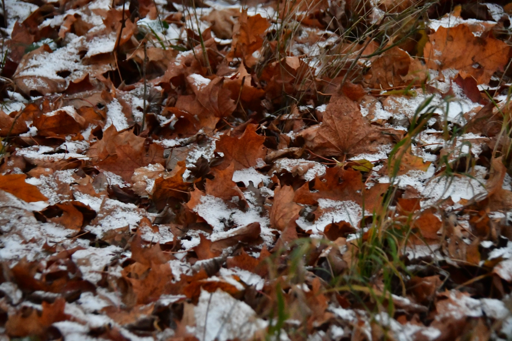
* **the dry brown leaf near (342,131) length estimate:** 5.3 inches
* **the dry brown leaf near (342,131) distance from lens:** 31.0 inches
